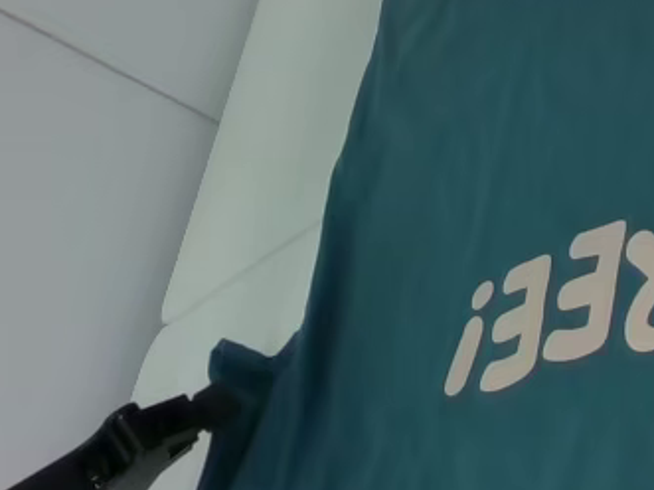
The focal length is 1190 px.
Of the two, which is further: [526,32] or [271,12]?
[271,12]

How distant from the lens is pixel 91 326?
97.3 cm

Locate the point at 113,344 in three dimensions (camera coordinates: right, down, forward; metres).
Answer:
(-0.174, 0.082, 0.978)

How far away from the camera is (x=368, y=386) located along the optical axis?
551mm

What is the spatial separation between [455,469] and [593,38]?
0.624 ft

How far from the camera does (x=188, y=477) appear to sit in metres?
0.731

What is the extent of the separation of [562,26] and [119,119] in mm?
565

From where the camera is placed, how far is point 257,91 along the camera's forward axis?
971 mm

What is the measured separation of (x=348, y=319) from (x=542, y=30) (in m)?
0.169

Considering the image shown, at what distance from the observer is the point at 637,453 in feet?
1.224

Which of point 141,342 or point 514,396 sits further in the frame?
point 141,342

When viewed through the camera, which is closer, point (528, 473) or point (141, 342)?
point (528, 473)

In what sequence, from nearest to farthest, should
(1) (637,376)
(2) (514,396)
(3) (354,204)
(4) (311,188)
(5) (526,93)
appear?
(1) (637,376) < (2) (514,396) < (5) (526,93) < (3) (354,204) < (4) (311,188)

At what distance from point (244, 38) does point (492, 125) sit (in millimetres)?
584

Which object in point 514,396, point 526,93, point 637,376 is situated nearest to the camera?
point 637,376

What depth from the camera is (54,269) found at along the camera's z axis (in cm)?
96.8

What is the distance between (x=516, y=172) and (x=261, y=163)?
379 mm

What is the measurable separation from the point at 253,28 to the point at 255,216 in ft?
0.988

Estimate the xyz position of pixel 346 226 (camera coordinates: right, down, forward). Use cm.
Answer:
(1.1, -1.0, 64.7)

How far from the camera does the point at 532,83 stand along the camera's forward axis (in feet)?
1.766

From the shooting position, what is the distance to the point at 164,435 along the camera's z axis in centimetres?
61.8

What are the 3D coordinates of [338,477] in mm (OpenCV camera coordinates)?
(5, 105, 540)

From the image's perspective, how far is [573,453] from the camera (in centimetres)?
40.0
